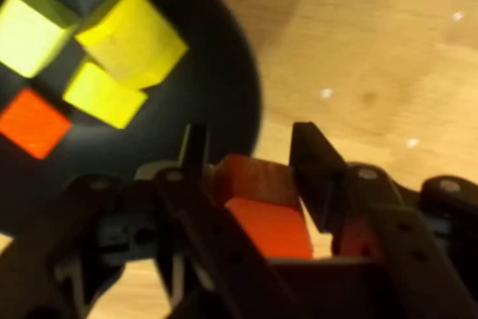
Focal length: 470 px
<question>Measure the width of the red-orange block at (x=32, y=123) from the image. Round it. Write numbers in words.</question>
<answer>Three centimetres</answer>
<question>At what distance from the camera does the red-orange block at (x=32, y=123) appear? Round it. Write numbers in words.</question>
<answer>Twenty-seven centimetres</answer>
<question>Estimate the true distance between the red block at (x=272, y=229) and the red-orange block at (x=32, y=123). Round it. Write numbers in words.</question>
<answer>Seventeen centimetres</answer>
